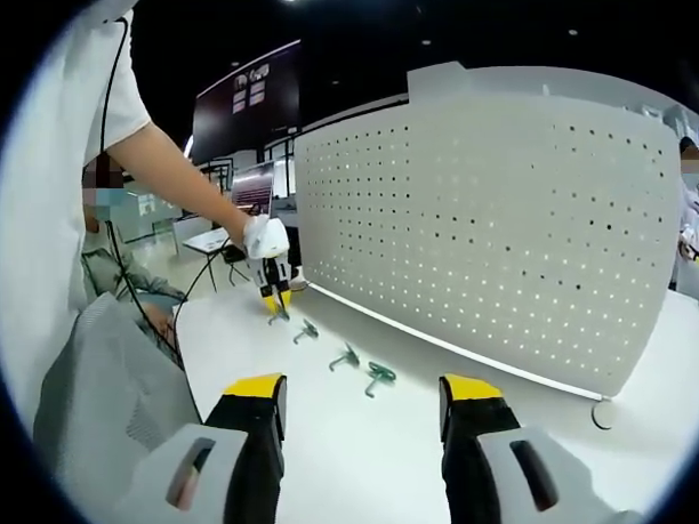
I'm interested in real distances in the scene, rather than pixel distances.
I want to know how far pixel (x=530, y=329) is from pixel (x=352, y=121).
The Euclidean distance from pixel (x=530, y=329) to pixel (x=352, y=121) measures 42.9 cm.
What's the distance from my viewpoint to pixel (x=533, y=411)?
In camera coordinates, pixel (x=533, y=411) has a depth of 19.3 cm.
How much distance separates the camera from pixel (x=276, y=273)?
The photo places pixel (x=276, y=273) at a depth of 46.4 cm.
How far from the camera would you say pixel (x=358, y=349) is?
The camera sees pixel (x=358, y=349) at a depth of 36.6 cm.
